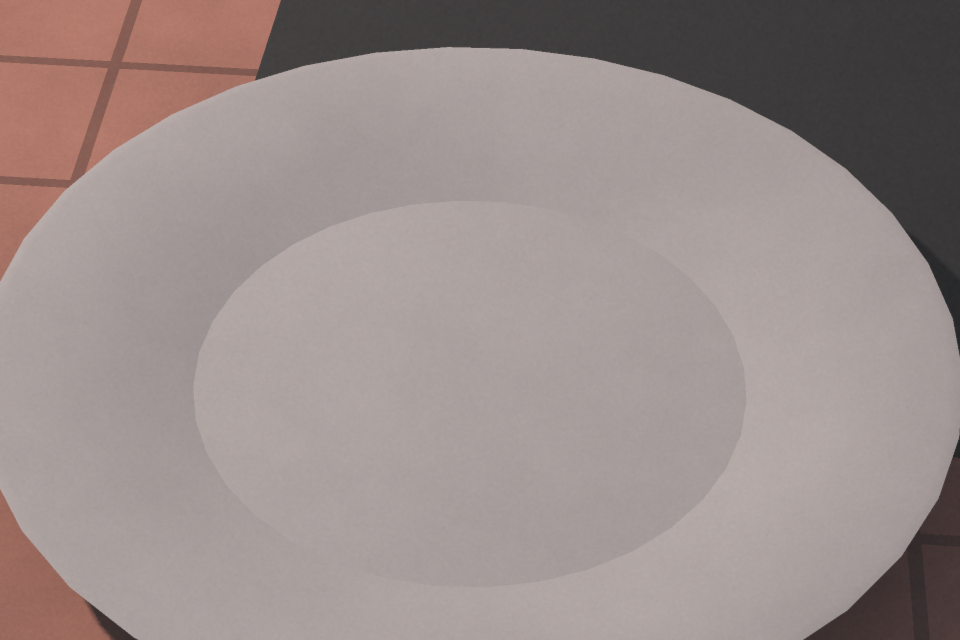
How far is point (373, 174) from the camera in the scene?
0.626 m

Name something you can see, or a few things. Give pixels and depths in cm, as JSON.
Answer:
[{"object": "plate", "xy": [472, 364], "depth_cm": 57.5}]

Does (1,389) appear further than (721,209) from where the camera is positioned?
No

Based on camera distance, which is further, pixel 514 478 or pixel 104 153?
pixel 104 153

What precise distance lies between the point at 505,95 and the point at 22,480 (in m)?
0.193

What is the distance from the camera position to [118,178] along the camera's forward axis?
60.8cm

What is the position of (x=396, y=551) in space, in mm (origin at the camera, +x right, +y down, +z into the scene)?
(-20, 55, 528)

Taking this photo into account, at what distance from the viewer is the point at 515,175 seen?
0.627 meters

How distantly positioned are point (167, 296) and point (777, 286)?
16.0 centimetres

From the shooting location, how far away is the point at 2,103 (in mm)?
661

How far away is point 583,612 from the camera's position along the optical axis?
50.8cm

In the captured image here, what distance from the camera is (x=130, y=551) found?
0.513 metres

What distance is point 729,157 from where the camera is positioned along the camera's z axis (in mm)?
621

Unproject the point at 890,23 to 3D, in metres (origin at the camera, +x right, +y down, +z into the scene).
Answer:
(0.127, -0.092, 0.695)

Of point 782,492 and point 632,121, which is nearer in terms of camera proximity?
point 782,492

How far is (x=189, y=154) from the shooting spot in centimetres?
61.8

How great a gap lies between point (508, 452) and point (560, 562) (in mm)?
38

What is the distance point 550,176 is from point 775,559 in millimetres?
154
